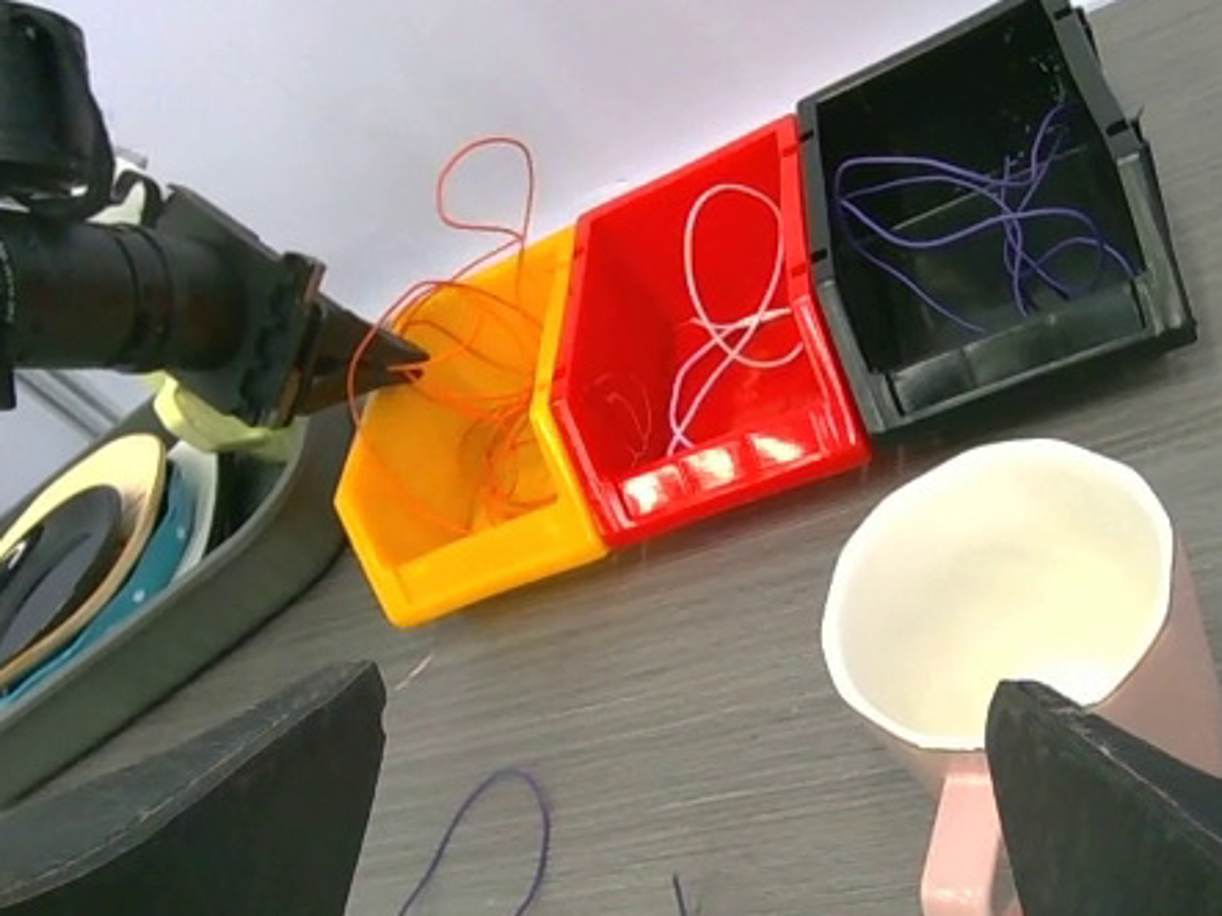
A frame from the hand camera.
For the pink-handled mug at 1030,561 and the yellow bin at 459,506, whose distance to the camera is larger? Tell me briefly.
The yellow bin is further.
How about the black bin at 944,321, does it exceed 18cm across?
No
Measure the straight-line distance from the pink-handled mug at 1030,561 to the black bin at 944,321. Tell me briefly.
Approximately 22.2cm.
